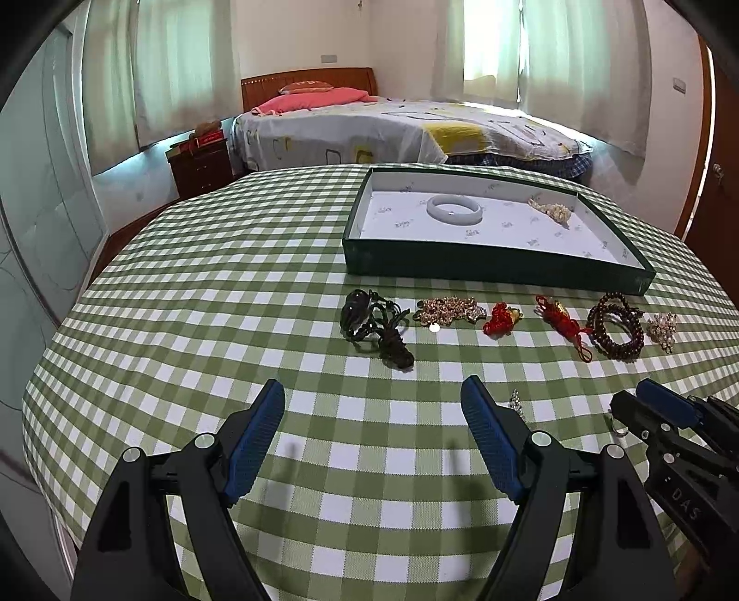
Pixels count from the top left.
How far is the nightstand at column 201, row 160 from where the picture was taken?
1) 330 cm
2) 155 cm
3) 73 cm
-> 2
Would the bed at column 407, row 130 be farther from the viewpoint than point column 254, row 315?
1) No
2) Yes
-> 2
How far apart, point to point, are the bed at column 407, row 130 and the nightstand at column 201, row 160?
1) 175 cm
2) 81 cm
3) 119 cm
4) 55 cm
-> 1
